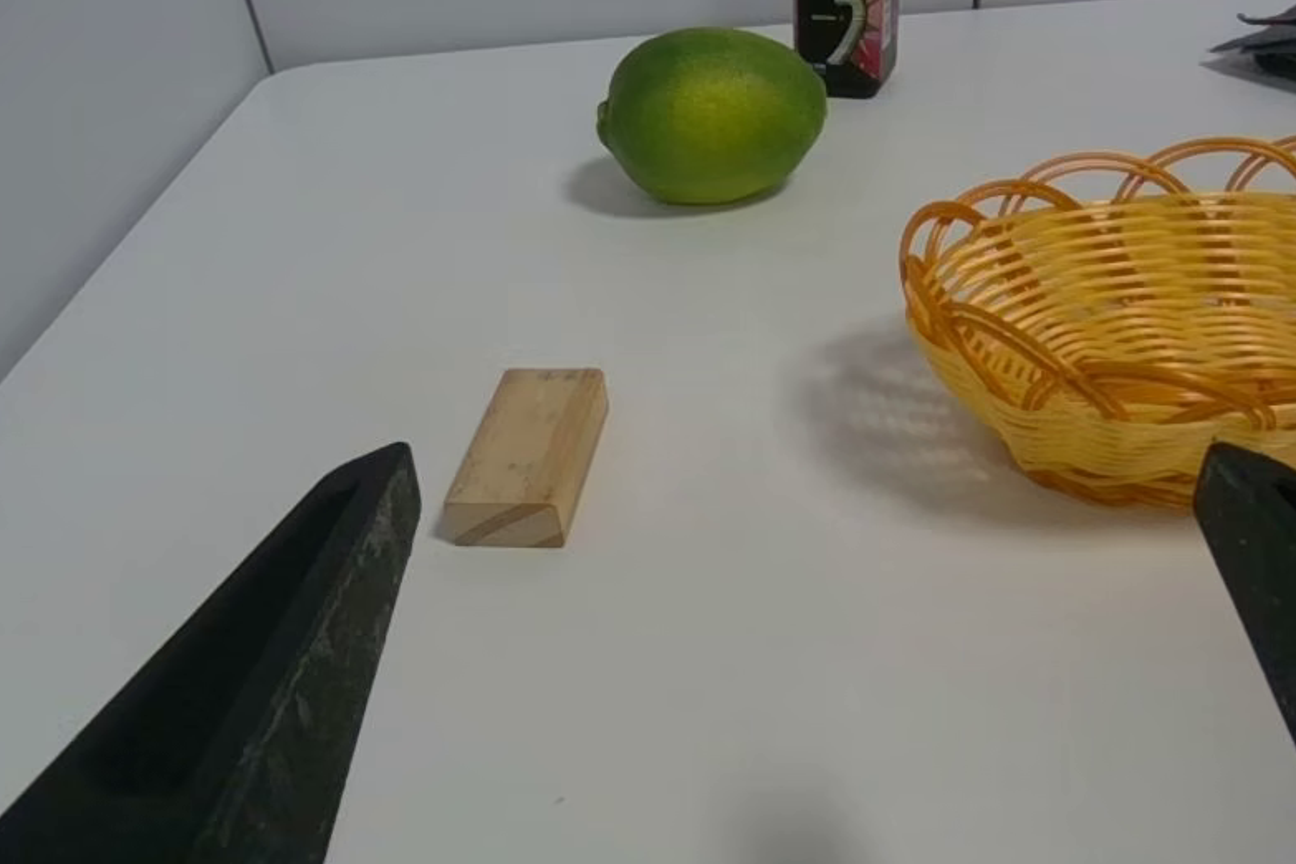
Is the wooden block's width bigger than 7cm? Answer yes or no.
Answer: No.
Depth to the wooden block, please. Use cm.
Answer: 28.9cm.
